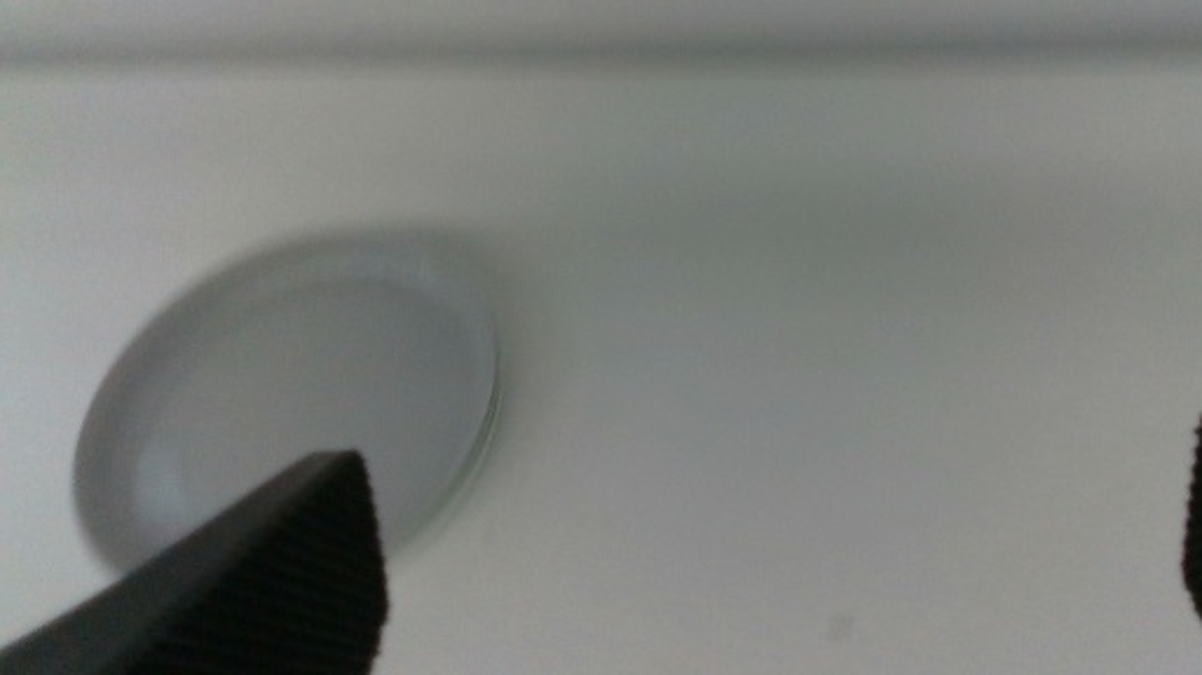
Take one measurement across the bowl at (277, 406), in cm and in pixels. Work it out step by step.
True size ≈ 19.4 cm
Opposite edges: (88, 414), (497, 381)
Size in the image = sqrt((497 - 88)^2 + (414 - 381)^2) = 410 px
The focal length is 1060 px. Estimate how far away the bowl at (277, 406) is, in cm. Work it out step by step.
Distance from the camera = focal length * true size / size in the image = 1060 * 19.4 / 410 = 50.2 cm
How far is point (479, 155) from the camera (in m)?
0.612
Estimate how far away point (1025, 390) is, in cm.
47.9
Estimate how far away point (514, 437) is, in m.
0.481
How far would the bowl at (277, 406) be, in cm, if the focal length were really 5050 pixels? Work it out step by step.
Distance from the camera = focal length * true size / size in the image = 5050 * 19.4 / 410 = 239.0 cm
